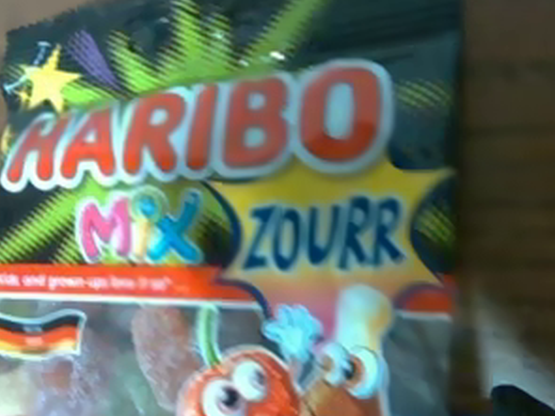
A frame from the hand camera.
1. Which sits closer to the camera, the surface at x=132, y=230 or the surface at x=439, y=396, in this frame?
surface at x=439, y=396
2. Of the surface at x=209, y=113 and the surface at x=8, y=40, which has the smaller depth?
surface at x=209, y=113
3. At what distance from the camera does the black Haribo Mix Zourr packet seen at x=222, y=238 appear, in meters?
0.123
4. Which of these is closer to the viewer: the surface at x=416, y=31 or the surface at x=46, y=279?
surface at x=416, y=31
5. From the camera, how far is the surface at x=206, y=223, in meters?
0.125
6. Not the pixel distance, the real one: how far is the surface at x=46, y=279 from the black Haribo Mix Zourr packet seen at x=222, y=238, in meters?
0.047
